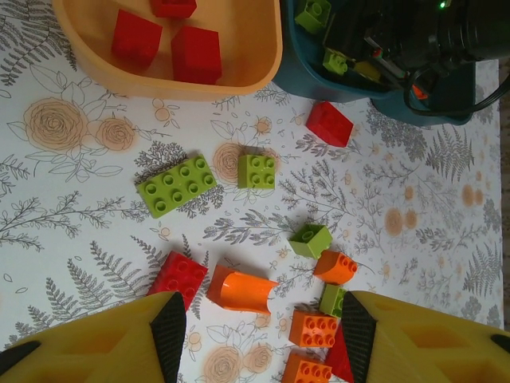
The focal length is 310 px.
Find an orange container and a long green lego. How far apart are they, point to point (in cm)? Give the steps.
Orange container: at (263, 72), depth: about 25.8 cm
Long green lego: at (175, 185), depth: about 26.5 cm
Difference in the image plane: about 12.0 cm
Depth difference = 26.5 - 25.8 = 0.7 cm
Total distance = sqrt(difference in the image plane^2 + depth difference^2) = sqrt(12.0^2 + 0.7^2) = 12.0 cm
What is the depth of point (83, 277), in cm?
23.4
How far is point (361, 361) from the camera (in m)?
0.078
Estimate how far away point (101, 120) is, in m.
0.245
